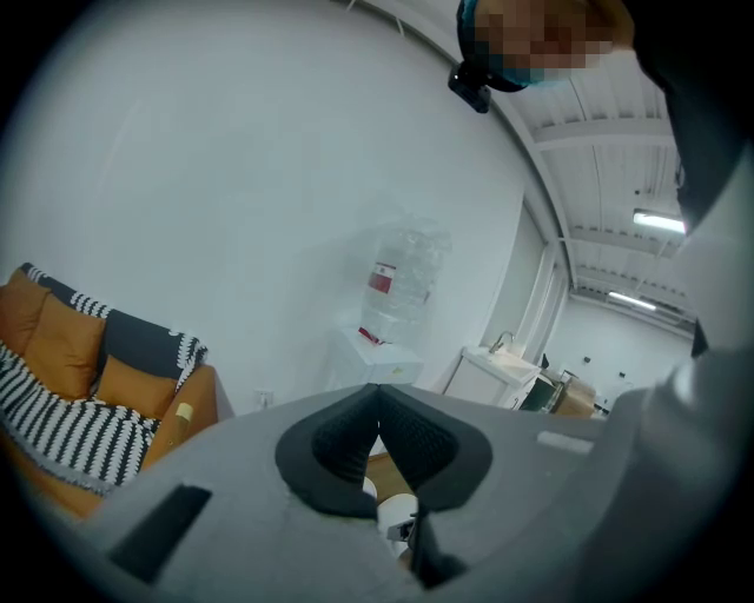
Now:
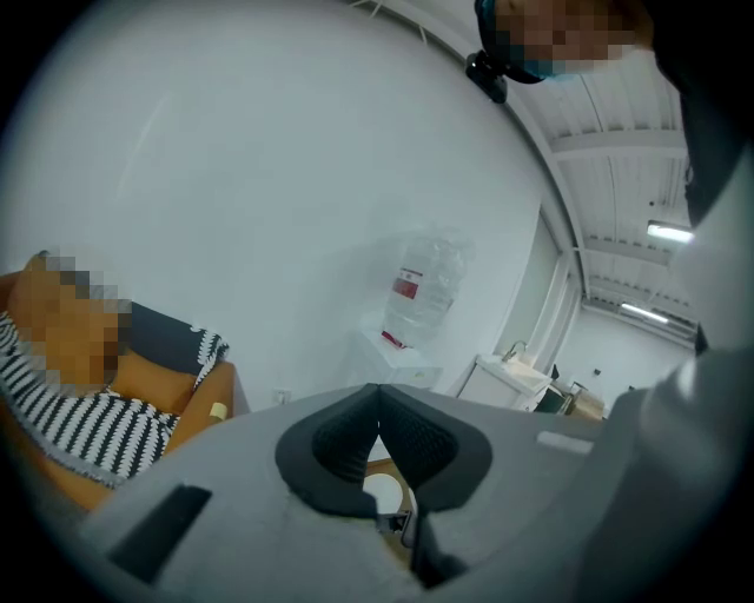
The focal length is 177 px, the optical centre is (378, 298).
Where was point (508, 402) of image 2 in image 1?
[496, 394]
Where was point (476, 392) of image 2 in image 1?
[461, 387]
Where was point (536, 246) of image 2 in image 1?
[520, 238]
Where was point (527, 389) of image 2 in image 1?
[514, 380]
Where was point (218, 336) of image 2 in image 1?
[196, 339]
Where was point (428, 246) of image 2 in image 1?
[401, 239]
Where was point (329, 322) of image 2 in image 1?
[305, 320]
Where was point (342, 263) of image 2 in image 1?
[315, 259]
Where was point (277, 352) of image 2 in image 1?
[255, 353]
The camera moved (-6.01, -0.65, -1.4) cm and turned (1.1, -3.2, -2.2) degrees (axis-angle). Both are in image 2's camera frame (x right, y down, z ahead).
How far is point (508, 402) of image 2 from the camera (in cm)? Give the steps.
Same point in image 1: (496, 394)
Lens distortion: too large to triangulate
Depth by eye: about 100.4 cm
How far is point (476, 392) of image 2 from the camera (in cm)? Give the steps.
Same point in image 1: (461, 387)
Lens distortion: too large to triangulate
Depth by eye: about 122.9 cm
